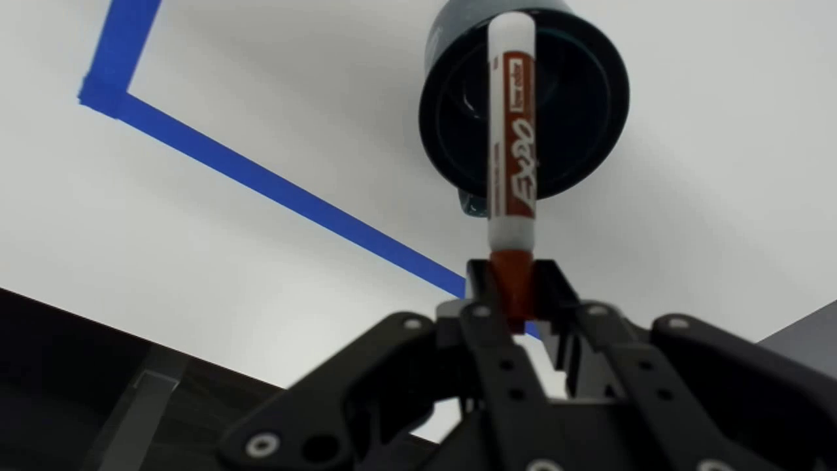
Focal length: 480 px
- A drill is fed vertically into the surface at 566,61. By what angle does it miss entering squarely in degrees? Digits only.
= 56
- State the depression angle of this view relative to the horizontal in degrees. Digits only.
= 50
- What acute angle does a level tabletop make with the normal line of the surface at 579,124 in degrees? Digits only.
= 36
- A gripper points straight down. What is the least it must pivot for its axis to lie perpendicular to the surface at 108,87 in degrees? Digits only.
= 0
